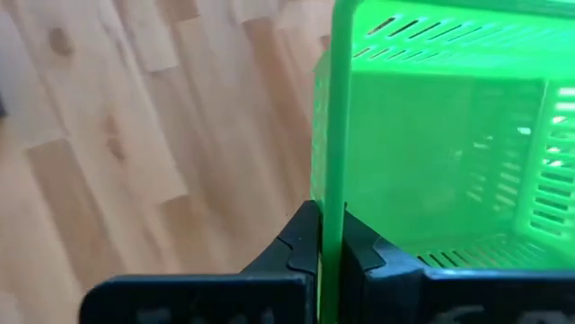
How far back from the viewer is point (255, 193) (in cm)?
35.1

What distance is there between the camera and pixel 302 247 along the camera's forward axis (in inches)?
2.71

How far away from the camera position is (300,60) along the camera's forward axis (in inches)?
14.95

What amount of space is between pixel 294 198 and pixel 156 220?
0.160 m

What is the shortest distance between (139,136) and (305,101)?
7.92 inches

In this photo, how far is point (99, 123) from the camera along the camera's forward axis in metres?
0.315

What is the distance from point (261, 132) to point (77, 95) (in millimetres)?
204

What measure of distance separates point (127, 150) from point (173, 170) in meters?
0.054

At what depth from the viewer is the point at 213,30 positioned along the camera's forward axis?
0.354m

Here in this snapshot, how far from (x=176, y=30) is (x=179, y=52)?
28 millimetres

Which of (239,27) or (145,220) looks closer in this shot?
(145,220)

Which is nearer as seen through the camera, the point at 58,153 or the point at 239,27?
the point at 58,153

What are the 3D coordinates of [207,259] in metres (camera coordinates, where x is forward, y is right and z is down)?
(0.331, -0.097, 0.110)

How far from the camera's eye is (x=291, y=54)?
1.237ft

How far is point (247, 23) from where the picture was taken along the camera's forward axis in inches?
14.41

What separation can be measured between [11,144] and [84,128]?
2.67 inches

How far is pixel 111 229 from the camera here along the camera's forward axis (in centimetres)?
31.0

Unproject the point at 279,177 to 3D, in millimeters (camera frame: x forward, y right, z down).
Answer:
(360, -14, 18)

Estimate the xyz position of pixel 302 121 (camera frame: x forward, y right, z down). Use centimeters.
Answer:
(37.4, 1.4, -5.4)

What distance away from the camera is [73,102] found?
310 millimetres
